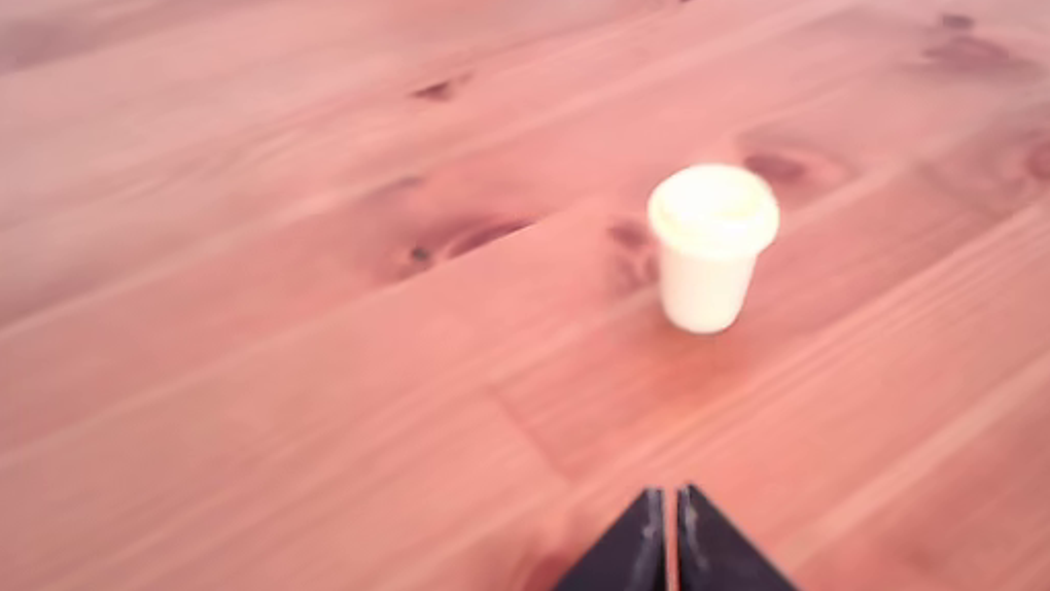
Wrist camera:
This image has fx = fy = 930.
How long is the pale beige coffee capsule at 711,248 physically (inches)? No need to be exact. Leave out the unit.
2

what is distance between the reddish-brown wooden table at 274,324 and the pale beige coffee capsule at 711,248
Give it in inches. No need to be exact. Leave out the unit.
5

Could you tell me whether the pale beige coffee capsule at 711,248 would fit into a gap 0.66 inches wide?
no

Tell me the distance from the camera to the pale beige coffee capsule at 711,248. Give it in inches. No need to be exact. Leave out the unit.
10

